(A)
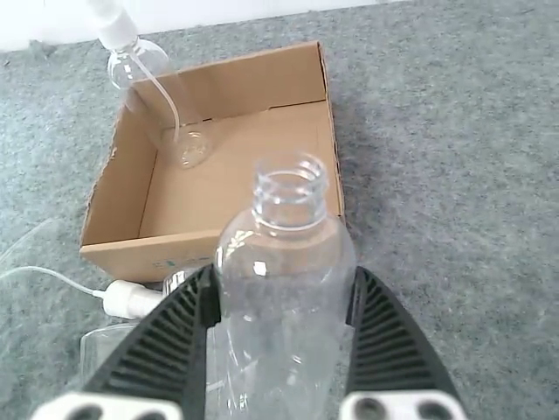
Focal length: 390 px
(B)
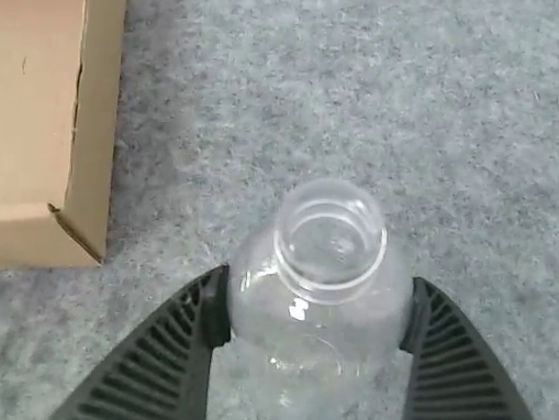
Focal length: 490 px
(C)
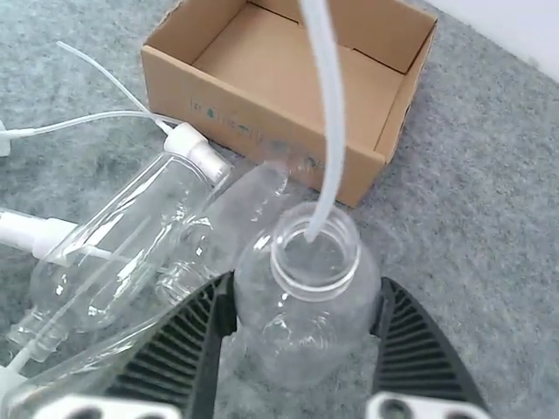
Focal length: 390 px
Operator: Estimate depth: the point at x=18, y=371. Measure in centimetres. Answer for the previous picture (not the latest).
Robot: 17 cm
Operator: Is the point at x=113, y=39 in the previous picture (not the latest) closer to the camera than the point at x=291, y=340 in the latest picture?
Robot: nope
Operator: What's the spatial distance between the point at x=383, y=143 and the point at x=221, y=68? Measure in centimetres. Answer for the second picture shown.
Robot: 8 cm
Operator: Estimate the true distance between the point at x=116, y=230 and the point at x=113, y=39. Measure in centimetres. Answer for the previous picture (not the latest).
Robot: 8 cm
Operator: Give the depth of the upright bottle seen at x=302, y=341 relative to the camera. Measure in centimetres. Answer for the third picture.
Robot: 12 cm
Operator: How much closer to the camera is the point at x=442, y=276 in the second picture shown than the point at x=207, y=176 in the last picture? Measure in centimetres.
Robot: 5 cm
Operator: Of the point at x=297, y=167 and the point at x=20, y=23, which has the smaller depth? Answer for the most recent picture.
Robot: the point at x=297, y=167
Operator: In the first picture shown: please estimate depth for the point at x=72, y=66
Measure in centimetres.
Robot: 57 cm
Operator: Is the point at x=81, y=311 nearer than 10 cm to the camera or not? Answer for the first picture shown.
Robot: nope
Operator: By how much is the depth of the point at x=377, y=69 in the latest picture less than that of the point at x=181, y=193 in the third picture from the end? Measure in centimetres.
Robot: 9 cm
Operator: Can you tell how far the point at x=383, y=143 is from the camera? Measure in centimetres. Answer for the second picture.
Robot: 21 cm
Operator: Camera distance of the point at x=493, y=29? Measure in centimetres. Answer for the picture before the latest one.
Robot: 23 cm
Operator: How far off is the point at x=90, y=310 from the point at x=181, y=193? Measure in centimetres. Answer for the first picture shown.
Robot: 13 cm
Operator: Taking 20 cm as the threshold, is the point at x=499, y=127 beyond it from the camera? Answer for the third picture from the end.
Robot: yep
